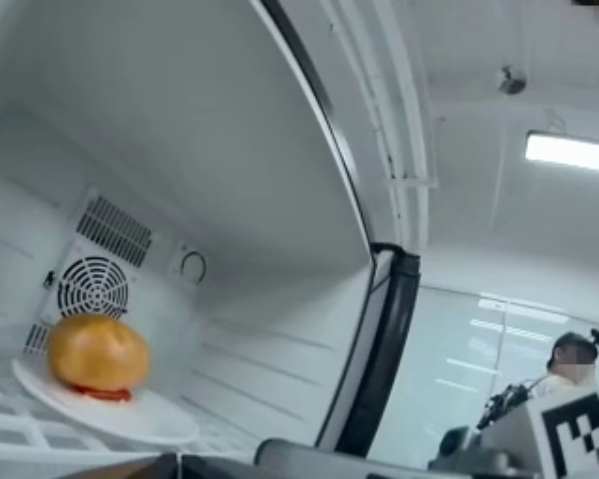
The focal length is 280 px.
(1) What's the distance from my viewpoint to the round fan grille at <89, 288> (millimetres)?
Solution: approx. 222 millimetres
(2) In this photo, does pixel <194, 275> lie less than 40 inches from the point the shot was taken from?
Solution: yes
